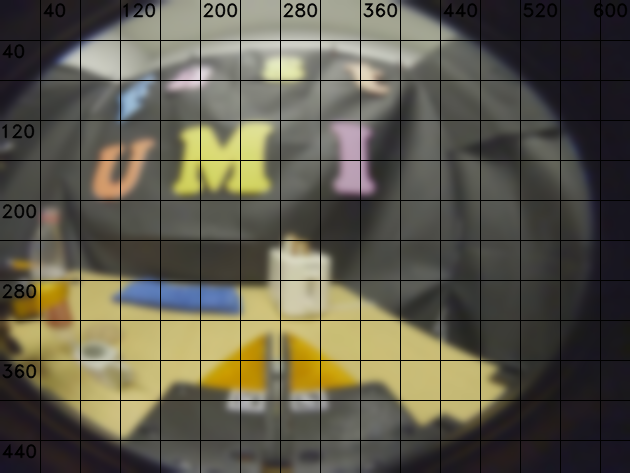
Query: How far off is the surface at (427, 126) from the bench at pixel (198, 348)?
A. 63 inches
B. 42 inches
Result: B
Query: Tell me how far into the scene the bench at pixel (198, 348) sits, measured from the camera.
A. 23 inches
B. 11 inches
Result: B
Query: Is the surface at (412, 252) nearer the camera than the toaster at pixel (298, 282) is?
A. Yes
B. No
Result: B
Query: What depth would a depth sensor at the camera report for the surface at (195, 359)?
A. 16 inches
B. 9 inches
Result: B
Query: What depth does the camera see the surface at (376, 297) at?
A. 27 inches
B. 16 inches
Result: A
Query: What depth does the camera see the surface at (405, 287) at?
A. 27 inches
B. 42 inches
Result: A
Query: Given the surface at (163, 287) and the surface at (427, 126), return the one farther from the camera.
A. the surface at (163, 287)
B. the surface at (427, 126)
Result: B
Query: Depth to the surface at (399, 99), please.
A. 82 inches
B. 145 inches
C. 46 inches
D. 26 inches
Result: D
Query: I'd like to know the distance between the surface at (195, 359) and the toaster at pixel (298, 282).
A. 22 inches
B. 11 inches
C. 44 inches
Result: B
